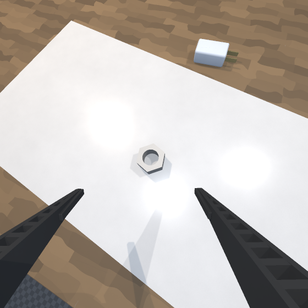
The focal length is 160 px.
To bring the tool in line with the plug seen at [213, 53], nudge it right.
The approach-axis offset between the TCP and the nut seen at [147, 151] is 7.4 centimetres.
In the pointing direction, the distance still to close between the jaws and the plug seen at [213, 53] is 13.2 centimetres.
